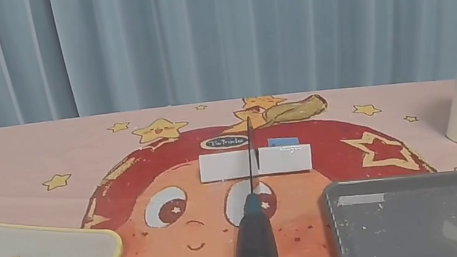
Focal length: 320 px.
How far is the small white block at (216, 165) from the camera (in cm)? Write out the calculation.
Real size ~ 5.0 cm
Opposite edges: (199, 168), (248, 162)
Size in the image = sqrt((248 - 199)**2 + (168 - 162)**2) = 49 px
Distance from the camera = focal length * real size / size in the image = 320 * 5.0 / 49 = 32.7 cm
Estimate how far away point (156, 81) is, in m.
1.089
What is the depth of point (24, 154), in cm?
46.7
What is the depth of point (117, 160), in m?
0.408
